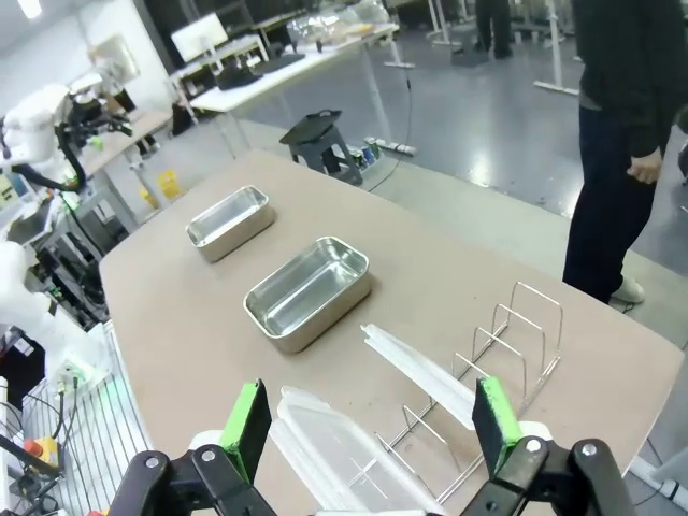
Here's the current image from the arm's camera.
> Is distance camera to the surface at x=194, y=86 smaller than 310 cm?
No.
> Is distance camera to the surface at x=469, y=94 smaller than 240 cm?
No.
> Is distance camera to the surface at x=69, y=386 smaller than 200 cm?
Yes.
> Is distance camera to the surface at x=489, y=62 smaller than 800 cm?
Yes.
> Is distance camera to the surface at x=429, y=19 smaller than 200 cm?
No.
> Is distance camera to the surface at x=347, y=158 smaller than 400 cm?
Yes.
